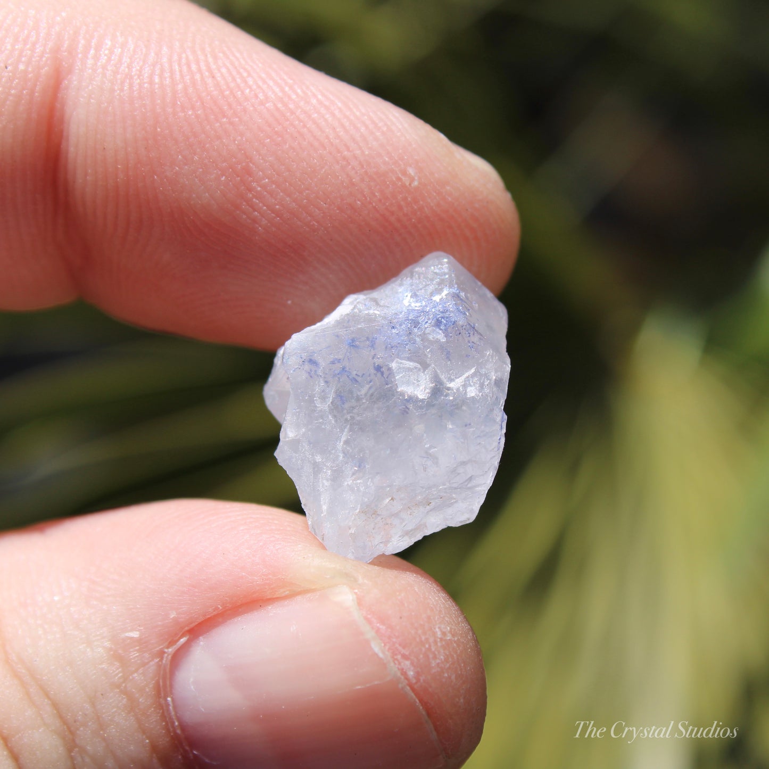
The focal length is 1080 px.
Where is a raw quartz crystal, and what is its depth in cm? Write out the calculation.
Pixel: (394, 410)
Edges: (340, 553), (451, 257)
Size in the image = √((451 − 340)² + (553 − 257)²) = 316 px
True size ≈ 1.9 cm
Distance from the camera = focal length × true size ÷ size in the image = 1080 × 1.9 ÷ 316 = 6.5 cm
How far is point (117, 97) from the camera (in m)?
0.073
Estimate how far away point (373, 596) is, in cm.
6.2
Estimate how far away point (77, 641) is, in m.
0.062
